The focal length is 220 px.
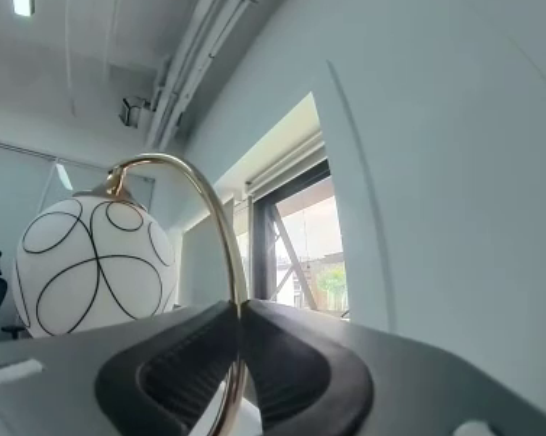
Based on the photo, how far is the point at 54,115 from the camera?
1.59 meters

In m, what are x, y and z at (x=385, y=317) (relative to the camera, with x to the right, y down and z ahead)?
(0.231, 0.206, 0.414)

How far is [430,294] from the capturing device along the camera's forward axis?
36.6 centimetres

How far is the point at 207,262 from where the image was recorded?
1585 millimetres

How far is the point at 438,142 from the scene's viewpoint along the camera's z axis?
1.251 feet

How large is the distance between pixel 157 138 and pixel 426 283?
267.7 cm

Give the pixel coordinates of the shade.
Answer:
(94,261)

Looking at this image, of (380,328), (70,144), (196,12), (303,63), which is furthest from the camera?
(70,144)

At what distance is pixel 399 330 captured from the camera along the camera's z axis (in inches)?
15.58

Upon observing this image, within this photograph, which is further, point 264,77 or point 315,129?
point 264,77

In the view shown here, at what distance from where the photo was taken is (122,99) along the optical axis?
2.11 m

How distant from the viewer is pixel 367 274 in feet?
1.52

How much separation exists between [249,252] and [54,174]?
7.263 ft

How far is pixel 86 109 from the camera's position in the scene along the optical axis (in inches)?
72.09

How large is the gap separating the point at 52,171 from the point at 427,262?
9.392 ft

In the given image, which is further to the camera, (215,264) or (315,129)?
(215,264)

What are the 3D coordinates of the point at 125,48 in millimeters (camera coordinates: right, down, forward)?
(-1658, -1911, 1709)

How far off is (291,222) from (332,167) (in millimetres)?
569
